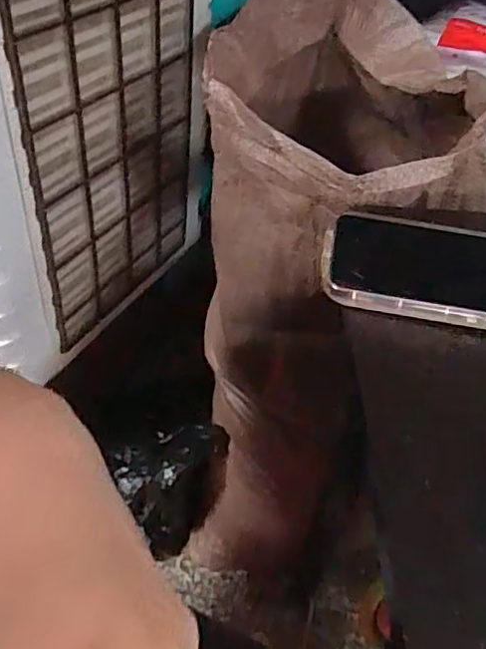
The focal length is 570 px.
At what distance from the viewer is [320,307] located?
0.518m

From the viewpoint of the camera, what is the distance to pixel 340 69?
704 millimetres

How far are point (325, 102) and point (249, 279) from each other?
0.355 meters

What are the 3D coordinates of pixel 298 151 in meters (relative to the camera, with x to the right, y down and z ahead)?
(0.040, -0.129, 0.394)

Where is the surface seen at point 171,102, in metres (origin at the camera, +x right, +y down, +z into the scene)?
(-0.089, -0.289, 0.693)

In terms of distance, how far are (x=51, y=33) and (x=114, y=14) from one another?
0.272 ft

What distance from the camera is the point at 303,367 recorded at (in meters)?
0.613

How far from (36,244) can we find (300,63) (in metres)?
0.408

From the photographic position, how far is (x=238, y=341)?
644 millimetres

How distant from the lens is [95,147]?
62.4 cm

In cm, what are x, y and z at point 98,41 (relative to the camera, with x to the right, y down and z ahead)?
(-14.5, -28.9, 54.4)

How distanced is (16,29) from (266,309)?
32.8cm

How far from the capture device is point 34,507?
0.182 meters

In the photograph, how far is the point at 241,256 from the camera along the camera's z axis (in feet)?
1.791

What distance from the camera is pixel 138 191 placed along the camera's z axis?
29.36 inches

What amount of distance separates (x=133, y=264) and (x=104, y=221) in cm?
12.4

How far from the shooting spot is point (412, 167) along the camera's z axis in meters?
0.390
